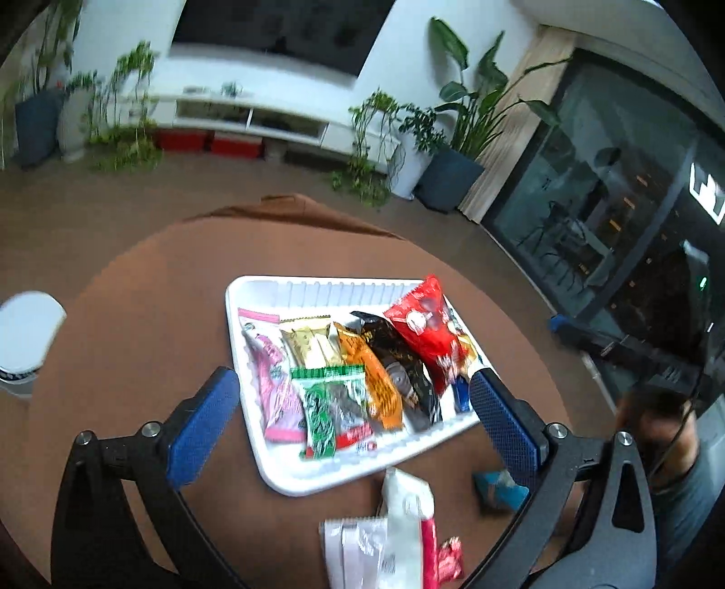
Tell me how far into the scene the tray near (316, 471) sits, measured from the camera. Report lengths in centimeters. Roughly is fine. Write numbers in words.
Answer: Seventeen centimetres.
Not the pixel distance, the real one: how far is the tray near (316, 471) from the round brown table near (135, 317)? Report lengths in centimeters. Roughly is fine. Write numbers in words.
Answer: Twenty-two centimetres.
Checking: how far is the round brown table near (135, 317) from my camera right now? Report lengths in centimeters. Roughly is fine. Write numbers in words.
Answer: Twenty-one centimetres.
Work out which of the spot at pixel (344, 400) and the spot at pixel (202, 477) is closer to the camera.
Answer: The spot at pixel (202, 477).
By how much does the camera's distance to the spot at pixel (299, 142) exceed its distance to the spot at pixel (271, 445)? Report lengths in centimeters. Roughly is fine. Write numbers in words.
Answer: One hundred forty-nine centimetres.
